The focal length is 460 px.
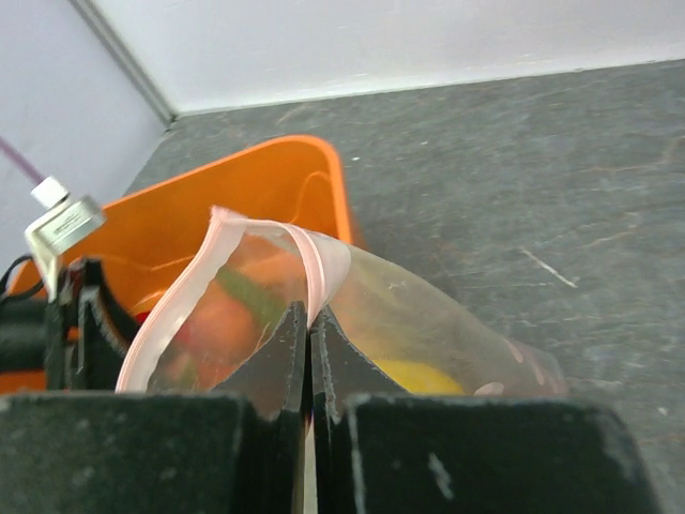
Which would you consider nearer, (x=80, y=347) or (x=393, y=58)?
(x=80, y=347)

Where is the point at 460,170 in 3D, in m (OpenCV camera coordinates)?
(0.145, -0.106, 0.582)

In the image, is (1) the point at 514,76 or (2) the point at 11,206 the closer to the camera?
(1) the point at 514,76

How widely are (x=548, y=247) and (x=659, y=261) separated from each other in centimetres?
9.2

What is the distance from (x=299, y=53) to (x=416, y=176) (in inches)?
13.16

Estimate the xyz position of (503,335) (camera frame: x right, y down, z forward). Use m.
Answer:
(0.149, 0.073, 0.438)

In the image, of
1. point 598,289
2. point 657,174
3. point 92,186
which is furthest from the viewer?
point 92,186

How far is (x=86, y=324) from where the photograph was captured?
0.977 feet

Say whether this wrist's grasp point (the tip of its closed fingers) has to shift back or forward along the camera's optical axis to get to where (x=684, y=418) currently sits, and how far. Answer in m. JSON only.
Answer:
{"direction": "forward", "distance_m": 0.207}

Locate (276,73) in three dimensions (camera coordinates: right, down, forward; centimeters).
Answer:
(-11.8, -32.7, 81.8)

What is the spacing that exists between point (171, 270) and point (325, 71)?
43.3cm

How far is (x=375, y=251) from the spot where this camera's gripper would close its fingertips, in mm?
408

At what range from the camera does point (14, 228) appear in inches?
29.39

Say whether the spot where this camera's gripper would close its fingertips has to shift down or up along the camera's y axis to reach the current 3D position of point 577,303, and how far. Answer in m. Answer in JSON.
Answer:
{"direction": "down", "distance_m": 0.025}

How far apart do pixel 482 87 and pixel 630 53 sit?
177mm

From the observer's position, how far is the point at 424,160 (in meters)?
0.62

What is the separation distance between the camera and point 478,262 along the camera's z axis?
495 mm

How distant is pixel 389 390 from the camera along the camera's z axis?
0.08 m

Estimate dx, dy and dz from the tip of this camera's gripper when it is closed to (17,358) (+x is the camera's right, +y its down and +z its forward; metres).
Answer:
(-0.216, 0.053, 0.158)

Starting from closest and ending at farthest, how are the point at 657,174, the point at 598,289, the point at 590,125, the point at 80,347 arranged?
the point at 80,347, the point at 598,289, the point at 657,174, the point at 590,125

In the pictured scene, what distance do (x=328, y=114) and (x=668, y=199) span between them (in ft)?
1.59

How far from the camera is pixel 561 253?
470 mm

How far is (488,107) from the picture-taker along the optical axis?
0.63 metres

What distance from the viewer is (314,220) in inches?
19.67

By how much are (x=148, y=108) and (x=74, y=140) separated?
0.622ft

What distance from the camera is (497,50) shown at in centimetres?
65.8

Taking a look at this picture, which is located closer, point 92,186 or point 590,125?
point 590,125
